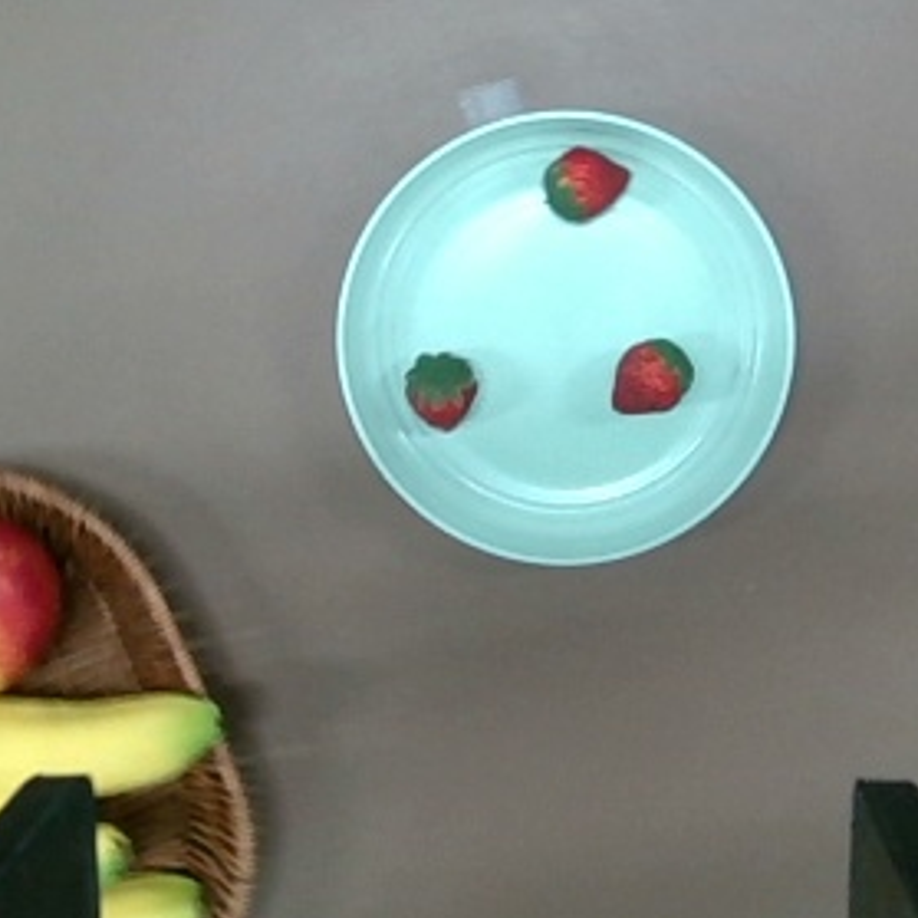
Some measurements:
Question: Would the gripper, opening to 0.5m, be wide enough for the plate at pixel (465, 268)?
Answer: yes

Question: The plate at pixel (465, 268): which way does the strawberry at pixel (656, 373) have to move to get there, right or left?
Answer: left

